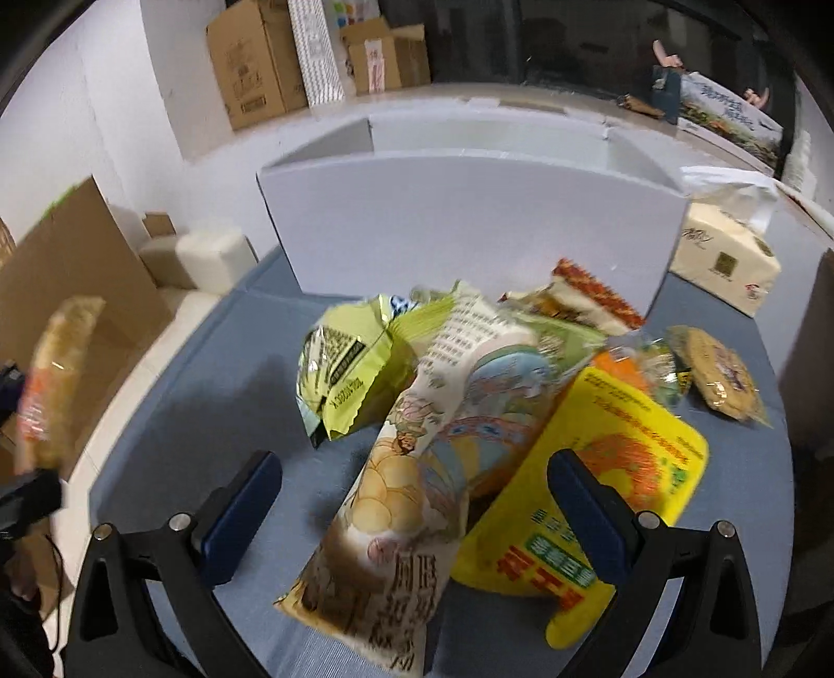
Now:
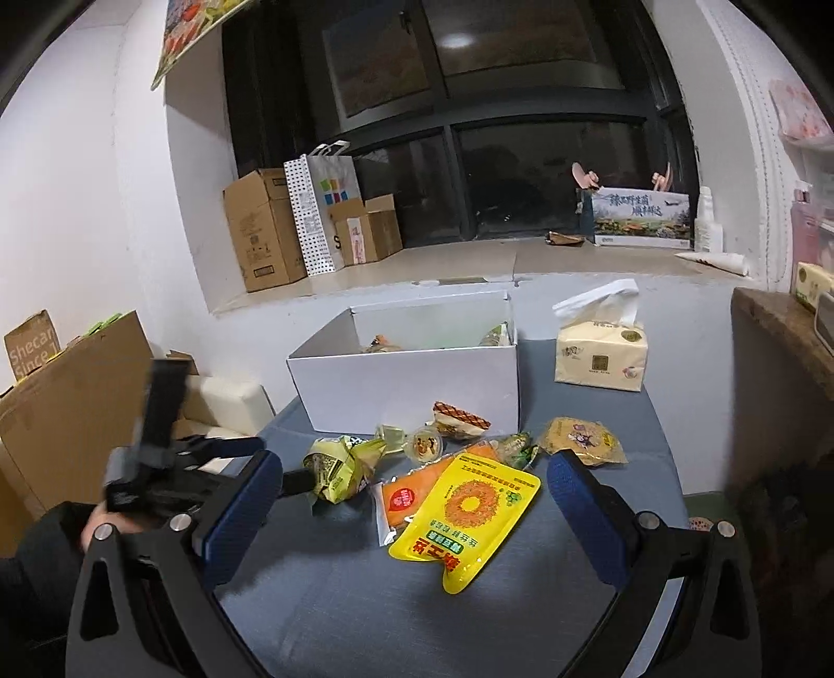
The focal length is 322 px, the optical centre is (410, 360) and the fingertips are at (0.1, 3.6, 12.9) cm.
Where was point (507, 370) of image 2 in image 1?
[665, 231]
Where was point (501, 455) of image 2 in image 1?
[645, 381]
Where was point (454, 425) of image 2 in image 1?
[581, 310]
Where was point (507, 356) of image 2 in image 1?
[672, 208]
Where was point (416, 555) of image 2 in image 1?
[503, 582]
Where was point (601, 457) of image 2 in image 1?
[749, 411]
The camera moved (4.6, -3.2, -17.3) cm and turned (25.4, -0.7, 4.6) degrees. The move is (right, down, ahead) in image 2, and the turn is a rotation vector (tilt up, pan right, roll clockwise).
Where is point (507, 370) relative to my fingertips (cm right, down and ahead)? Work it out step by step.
Same point in image 1: (665, 231)
Lens distortion: too large to triangulate
Depth by eye ≈ 32.5 cm
Right of the camera ≈ 10.1 cm
Down from the camera ≈ 0.9 cm
Offset = (right, down, depth) - fingertips = (10.1, 0.9, 32.5) - (0.1, 3.6, 12.9) = (10.0, -2.7, 19.6) cm
Between the fingers? no
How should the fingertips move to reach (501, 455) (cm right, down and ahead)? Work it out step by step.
Same point in image 1: (645, 381)
Lens distortion: too large to triangulate
Depth by eye ≈ 29.3 cm
Right of the camera ≈ 8.7 cm
Down from the camera ≈ 9.1 cm
Offset = (right, down, depth) - fingertips = (8.7, 9.1, 29.3) - (0.1, 3.6, 12.9) = (8.6, 5.5, 16.4) cm
Between the fingers? no
